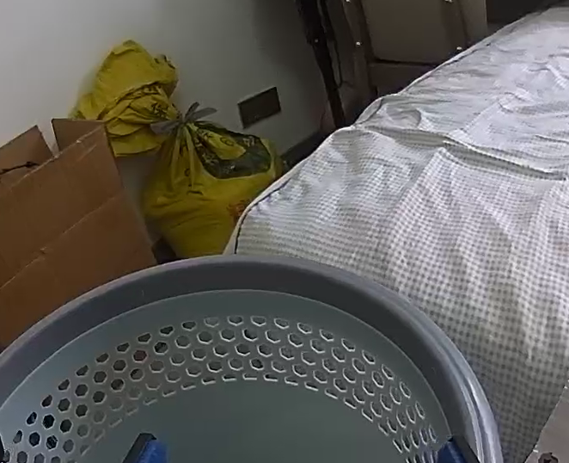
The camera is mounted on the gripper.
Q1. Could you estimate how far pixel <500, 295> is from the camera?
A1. 38.9 cm

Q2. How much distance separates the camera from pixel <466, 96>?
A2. 71.2 cm

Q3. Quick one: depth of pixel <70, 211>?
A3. 93.5 cm

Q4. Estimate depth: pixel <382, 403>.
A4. 27.1 cm

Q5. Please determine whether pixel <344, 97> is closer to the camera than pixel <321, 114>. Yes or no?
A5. yes

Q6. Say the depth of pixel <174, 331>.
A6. 31.0 cm

